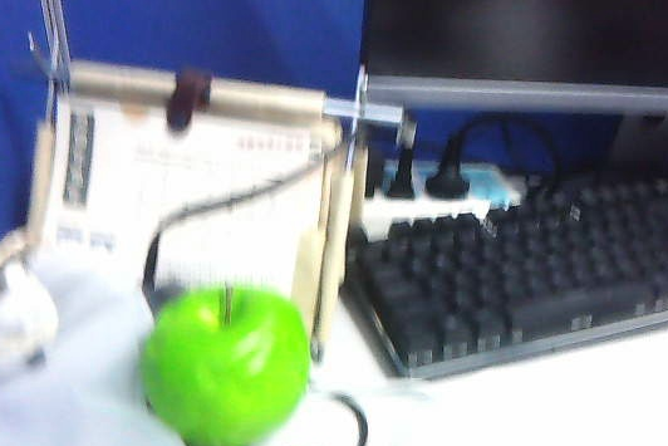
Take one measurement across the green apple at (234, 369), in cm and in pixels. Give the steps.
Actual size: about 7.6 cm
Opposite edges: (141, 369), (308, 369)
Size in the image = 308 - 141 = 167 px
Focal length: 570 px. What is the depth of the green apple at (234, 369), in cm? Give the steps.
Depth = focal length * actual size / size in the image = 570 * 7.6 / 167 = 25.9 cm
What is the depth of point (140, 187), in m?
0.352
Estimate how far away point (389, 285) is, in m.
0.374
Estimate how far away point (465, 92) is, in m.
0.405
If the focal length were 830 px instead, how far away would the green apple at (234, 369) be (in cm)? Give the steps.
Depth = focal length * actual size / size in the image = 830 * 7.6 / 167 = 37.8 cm
